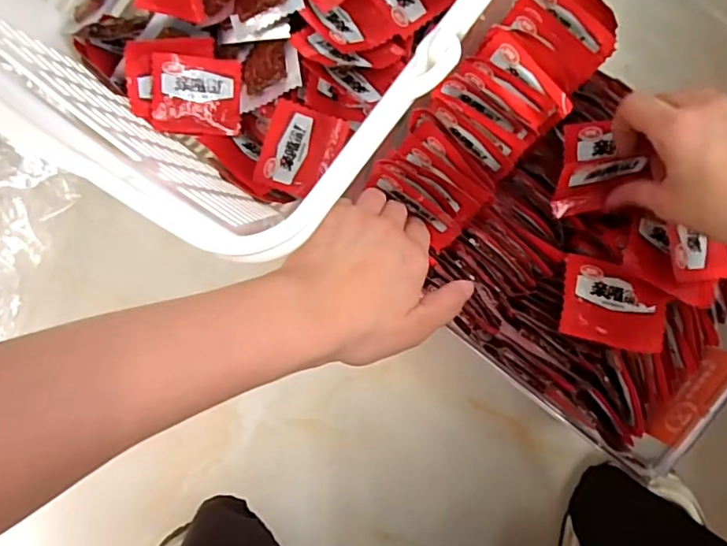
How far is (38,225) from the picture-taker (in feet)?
1.506

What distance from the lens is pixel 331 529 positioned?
0.475m

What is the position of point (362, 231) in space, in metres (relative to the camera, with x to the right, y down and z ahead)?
(-0.001, -0.023, 0.301)

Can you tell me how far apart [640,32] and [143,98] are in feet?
1.275

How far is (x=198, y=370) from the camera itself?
22.5cm

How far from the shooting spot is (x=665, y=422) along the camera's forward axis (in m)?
0.398

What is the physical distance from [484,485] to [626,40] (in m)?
0.381

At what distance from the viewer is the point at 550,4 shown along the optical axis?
0.368m

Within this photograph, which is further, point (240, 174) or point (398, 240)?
point (240, 174)

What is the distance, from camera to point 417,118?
0.370m

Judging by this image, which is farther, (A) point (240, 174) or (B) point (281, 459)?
(B) point (281, 459)

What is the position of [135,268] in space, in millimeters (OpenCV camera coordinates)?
(-205, -4, 478)

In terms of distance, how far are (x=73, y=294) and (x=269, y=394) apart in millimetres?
197

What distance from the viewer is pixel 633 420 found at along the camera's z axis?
41.0 centimetres

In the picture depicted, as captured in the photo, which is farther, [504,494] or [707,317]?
[504,494]

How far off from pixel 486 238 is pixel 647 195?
0.364ft

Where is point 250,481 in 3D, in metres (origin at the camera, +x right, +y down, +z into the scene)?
(-0.100, 0.185, 0.480)

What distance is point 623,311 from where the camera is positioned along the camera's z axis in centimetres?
40.1

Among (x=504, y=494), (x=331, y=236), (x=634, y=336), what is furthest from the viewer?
(x=504, y=494)

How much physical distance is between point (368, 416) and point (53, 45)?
38.8cm

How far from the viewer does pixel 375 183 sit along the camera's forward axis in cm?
37.3

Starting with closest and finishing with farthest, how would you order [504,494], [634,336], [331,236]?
[331,236] < [634,336] < [504,494]

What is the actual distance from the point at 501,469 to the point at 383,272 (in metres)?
0.267
